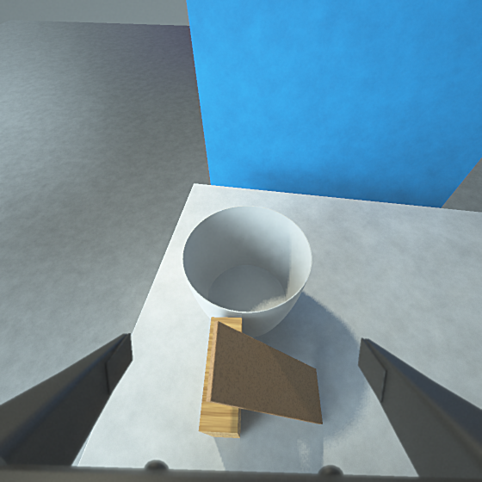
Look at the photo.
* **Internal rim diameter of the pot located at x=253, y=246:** 19.7 centimeters
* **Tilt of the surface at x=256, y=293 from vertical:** 90°
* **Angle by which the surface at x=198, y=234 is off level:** 88°
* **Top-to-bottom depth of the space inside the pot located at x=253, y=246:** 16.1 centimeters
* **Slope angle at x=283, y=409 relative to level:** 53°
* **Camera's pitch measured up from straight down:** 38°
